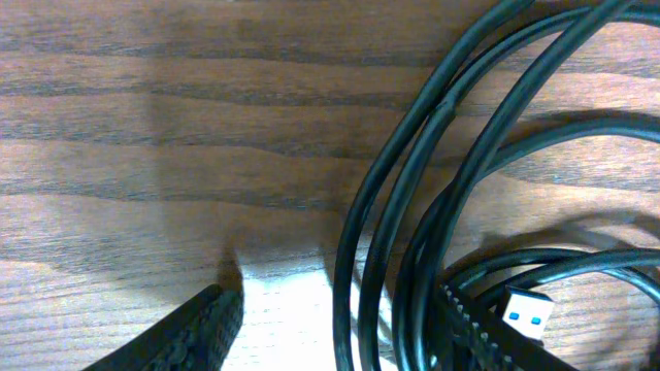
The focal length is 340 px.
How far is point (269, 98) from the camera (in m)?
0.08
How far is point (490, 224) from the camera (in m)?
0.09
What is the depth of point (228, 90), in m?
0.08
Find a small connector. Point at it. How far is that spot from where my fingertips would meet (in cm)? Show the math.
Where the fingertips would meet: pixel (329, 304), depth ≈ 9.5 cm
Small connector: pixel (526, 307), depth ≈ 9.3 cm
Forward = object depth − fingertip depth = 9.3 − 9.5 = -0.2 cm
Right of the fingertips ≈ 5.5 cm
Down from the fingertips ≈ 0.0 cm
Straight-line distance = √(forward² + right² + down²) = √((-0.2)² + 5.5² + 0.0²) = 5.5 cm
